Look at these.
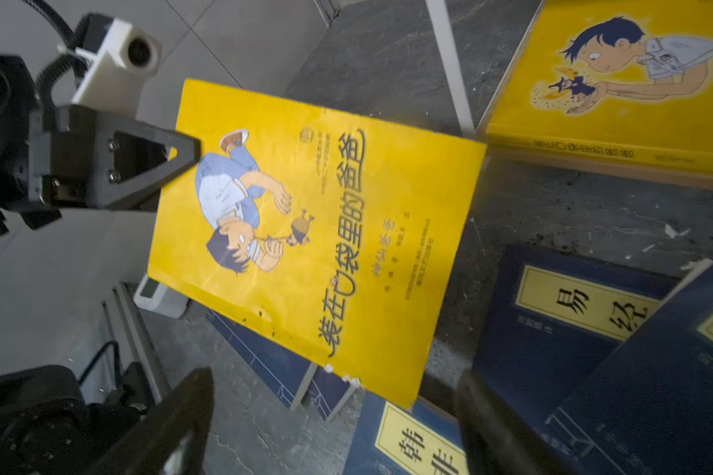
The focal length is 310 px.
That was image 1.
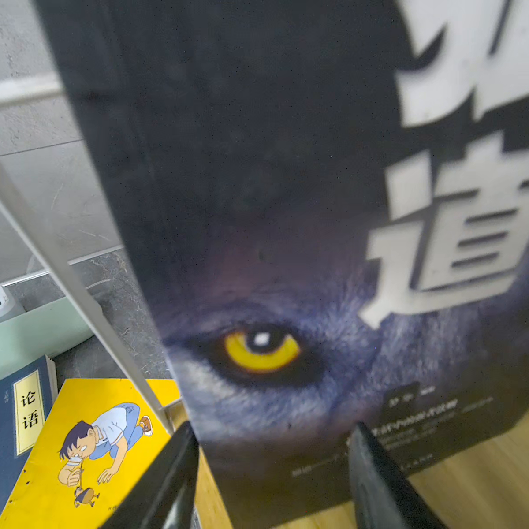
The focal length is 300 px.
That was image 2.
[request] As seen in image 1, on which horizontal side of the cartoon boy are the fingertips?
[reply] Right
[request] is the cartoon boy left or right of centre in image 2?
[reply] Left
